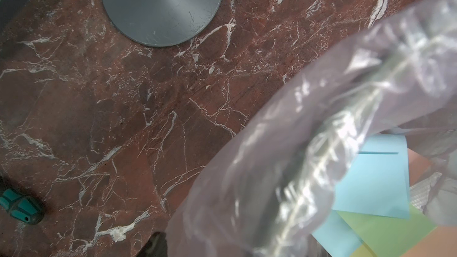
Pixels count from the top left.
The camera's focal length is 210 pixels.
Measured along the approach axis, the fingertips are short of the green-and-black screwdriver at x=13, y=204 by 15.2 centimetres.
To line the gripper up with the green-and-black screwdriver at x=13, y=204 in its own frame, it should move 29.6 centimetres to the left and 14.5 centimetres down.
